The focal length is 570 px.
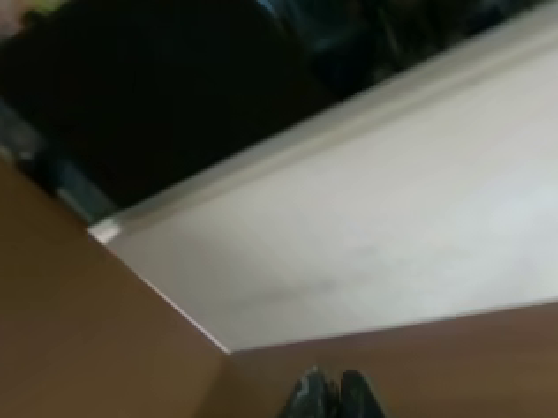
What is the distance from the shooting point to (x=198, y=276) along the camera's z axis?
1131mm

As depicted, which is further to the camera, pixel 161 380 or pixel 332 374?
pixel 161 380

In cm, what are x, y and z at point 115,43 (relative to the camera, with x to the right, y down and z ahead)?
(-28.6, -29.5, 103.5)

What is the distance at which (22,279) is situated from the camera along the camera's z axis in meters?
1.059

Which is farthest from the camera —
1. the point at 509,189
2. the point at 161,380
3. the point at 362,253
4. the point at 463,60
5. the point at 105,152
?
the point at 161,380

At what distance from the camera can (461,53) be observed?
620mm

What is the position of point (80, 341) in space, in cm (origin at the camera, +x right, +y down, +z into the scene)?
(-35.6, 23.9, 109.2)

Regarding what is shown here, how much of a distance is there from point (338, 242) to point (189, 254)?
0.323m

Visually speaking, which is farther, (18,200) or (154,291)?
(154,291)

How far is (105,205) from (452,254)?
671 millimetres

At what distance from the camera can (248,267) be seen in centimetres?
104.1

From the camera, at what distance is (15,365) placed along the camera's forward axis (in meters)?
1.011

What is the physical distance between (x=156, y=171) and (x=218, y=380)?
46.6 centimetres

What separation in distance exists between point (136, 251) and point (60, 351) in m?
0.223

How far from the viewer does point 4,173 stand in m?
1.093

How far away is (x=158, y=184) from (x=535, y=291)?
66.8 cm

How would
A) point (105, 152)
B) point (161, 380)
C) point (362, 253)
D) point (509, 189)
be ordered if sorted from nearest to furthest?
point (509, 189), point (362, 253), point (105, 152), point (161, 380)

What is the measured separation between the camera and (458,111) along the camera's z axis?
0.647 meters

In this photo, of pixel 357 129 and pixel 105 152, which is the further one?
pixel 105 152

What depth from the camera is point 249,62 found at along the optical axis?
999mm

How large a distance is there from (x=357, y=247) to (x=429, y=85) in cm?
31.9

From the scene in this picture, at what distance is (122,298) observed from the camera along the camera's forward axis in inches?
46.08

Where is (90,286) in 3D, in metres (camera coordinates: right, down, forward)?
(-0.353, 0.146, 1.137)
